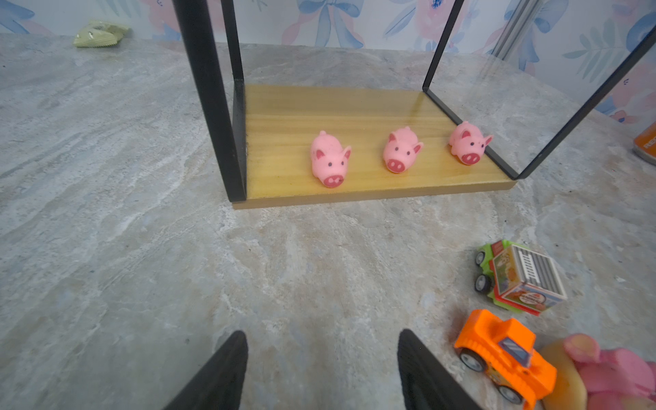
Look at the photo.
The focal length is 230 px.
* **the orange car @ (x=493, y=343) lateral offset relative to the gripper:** Right by 10 centimetres
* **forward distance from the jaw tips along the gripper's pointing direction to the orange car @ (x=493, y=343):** 2 centimetres
